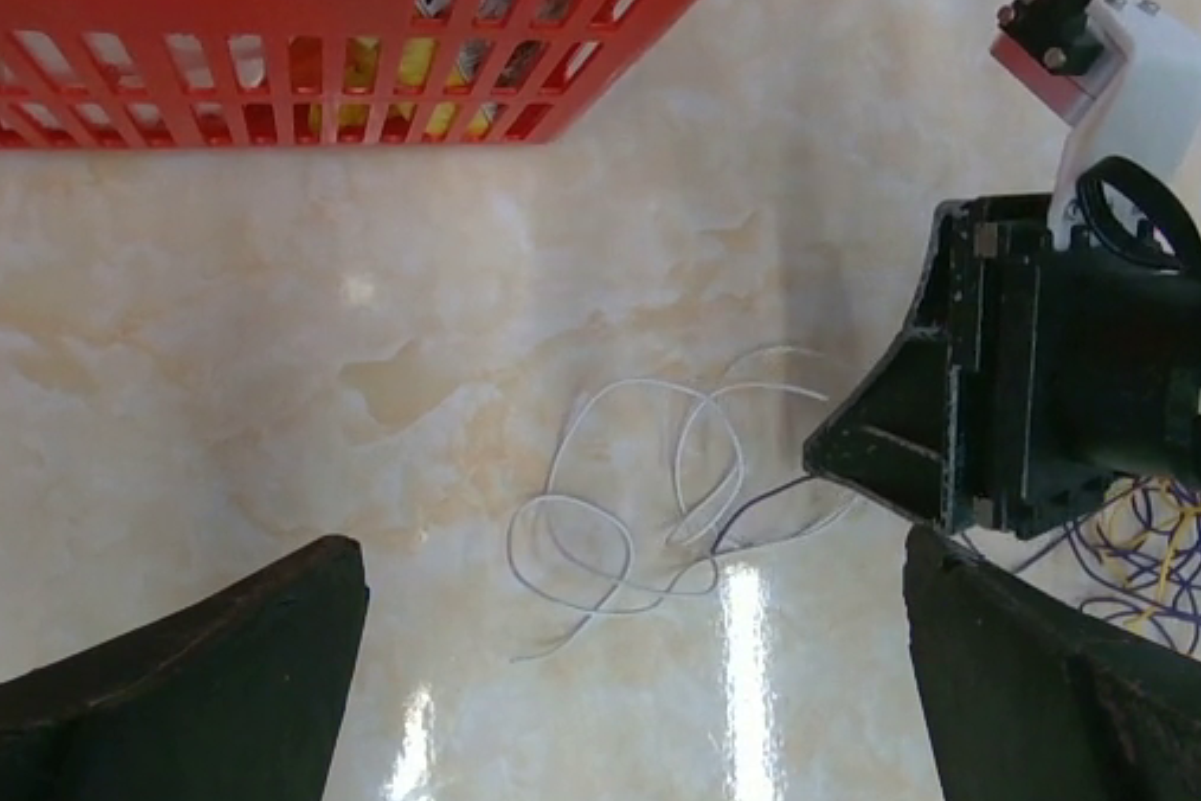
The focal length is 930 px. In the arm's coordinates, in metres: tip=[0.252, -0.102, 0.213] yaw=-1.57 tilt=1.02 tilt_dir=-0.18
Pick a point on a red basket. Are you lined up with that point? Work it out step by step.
Red basket: at (86, 8)
Spot straight below the gripper: (483, 557)
Offset right in the picture ≈ -0.107 m
Offset up in the picture ≈ 0.122 m
Picture right, in the arm's axes = (cos(yaw), sin(yaw)) = (cos(-1.57), sin(-1.57)) = (0.001, -1.000)
Picture up, in the arm's axes = (-sin(yaw), cos(yaw)) = (1.000, 0.001)
Move = offset right × picture right + offset up × picture up = -0.107 × (0.001, -1.000) + 0.122 × (1.000, 0.001) = (0.122, 0.107) m
Target = tip + move = (0.252, -0.102) + (0.122, 0.107) = (0.374, 0.005) m
Distance to move = √(0.122² + 0.107²) = 0.162 m
Lined up (within 0.02 m)? 0.162 ≥ 0.02, so no
